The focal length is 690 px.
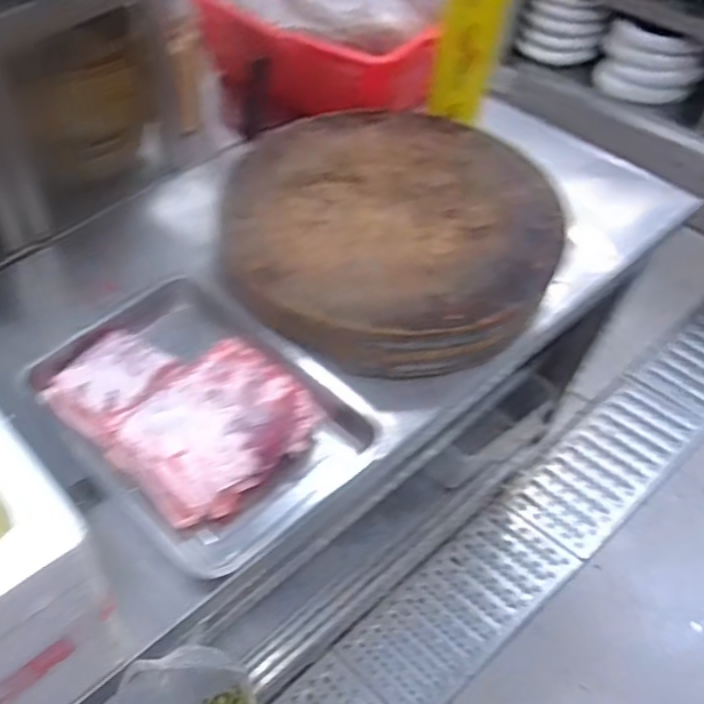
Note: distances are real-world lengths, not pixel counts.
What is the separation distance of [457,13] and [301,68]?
9.76 inches

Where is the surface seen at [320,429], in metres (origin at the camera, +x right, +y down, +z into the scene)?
(-0.044, 0.100, 0.865)

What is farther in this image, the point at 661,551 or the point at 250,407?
the point at 661,551

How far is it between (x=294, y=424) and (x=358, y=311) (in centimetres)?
17.5

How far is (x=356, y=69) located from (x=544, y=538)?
1.17 metres

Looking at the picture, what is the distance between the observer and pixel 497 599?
1608 millimetres

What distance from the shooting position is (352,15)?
48.68 inches

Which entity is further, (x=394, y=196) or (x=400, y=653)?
(x=400, y=653)

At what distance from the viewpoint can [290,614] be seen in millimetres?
1270

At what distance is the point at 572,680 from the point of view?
1.53 meters

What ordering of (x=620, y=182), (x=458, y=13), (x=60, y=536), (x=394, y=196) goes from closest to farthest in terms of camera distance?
(x=60, y=536) < (x=394, y=196) < (x=458, y=13) < (x=620, y=182)

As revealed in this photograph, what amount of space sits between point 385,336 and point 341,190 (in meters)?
0.29

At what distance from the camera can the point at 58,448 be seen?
794 millimetres

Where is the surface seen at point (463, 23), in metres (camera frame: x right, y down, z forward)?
(0.143, -0.458, 1.157)

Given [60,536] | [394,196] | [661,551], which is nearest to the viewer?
[60,536]

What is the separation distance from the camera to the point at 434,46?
3.997 feet

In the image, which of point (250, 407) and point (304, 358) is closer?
point (250, 407)

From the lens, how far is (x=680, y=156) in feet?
8.87

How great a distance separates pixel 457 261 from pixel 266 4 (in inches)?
24.18

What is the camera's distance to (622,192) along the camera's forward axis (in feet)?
4.39

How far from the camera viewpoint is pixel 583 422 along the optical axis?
2.10m

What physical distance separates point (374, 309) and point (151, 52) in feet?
1.87

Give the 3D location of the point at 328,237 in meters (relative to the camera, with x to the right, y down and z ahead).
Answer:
(-0.041, -0.143, 0.975)
